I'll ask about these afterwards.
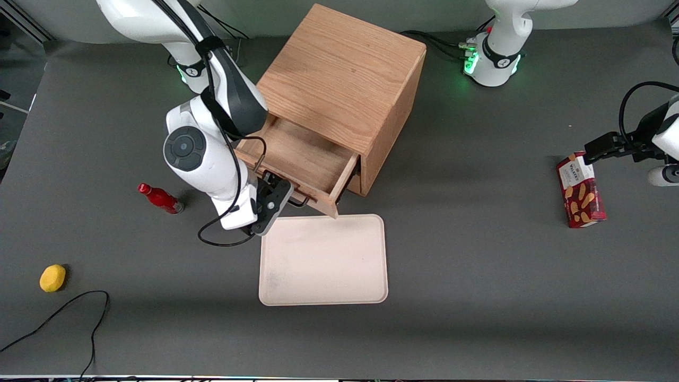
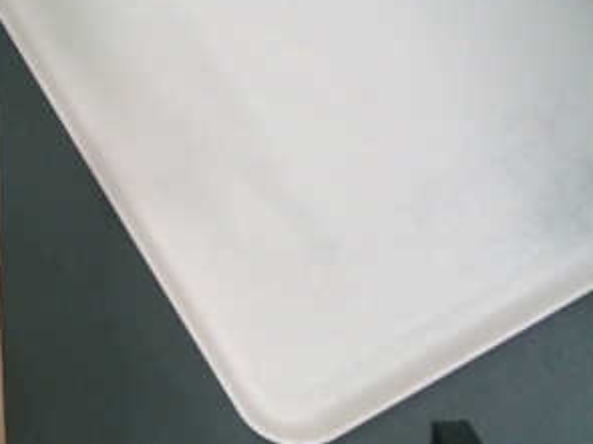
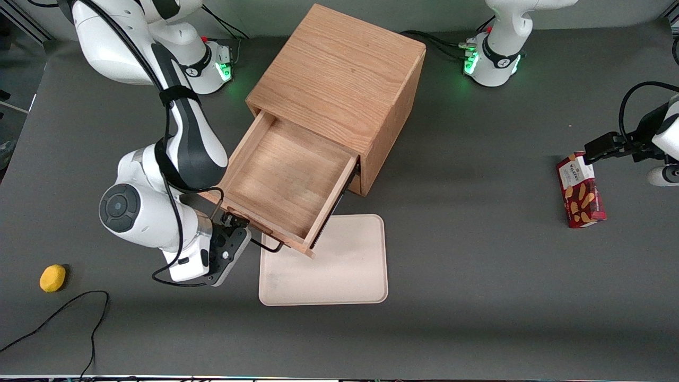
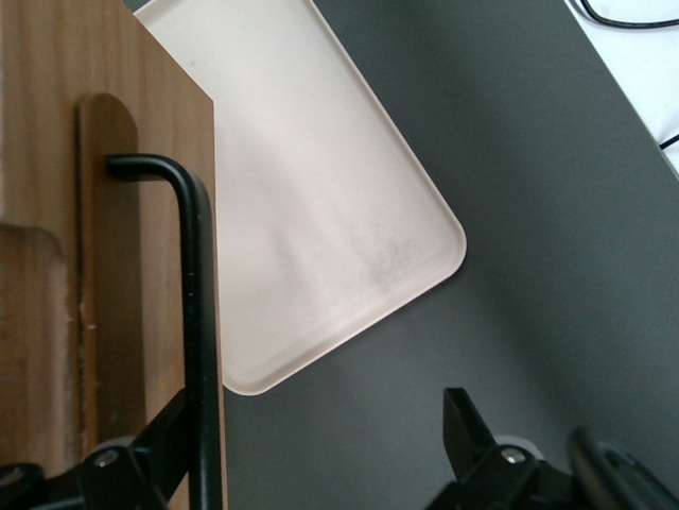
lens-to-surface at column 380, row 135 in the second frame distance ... 15 inches
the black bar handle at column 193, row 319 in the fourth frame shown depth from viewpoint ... 5 inches
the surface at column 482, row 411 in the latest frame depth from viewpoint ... 15 inches
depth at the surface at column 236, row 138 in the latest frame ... 16 inches
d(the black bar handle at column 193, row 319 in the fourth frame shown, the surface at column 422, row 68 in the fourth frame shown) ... 14 inches
